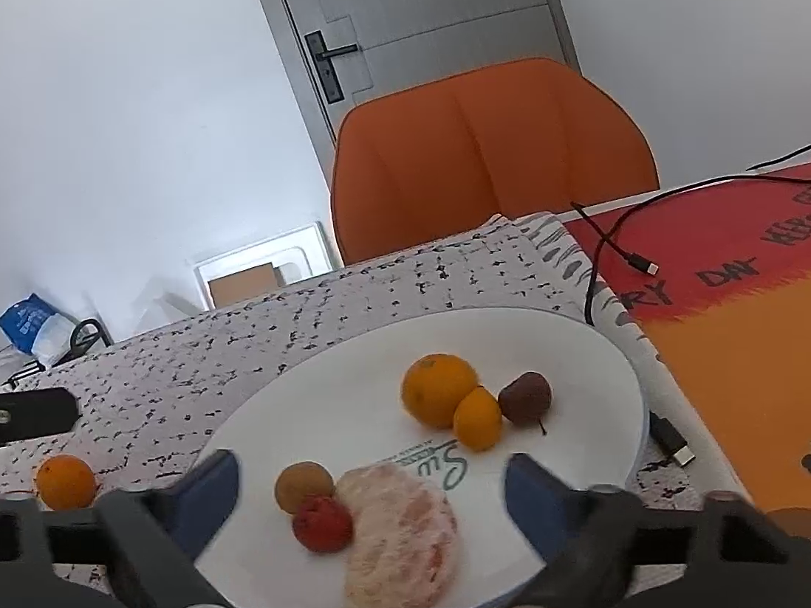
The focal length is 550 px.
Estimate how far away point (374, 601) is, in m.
0.17
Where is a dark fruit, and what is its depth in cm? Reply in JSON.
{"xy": [525, 397], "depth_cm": 24.1}
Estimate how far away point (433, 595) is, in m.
0.17
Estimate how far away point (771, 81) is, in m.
0.65
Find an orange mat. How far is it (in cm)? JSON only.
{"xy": [797, 373], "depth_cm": 21.9}
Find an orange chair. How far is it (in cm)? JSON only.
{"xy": [494, 152], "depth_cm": 77.8}
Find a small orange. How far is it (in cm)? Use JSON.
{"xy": [477, 419], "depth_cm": 24.2}
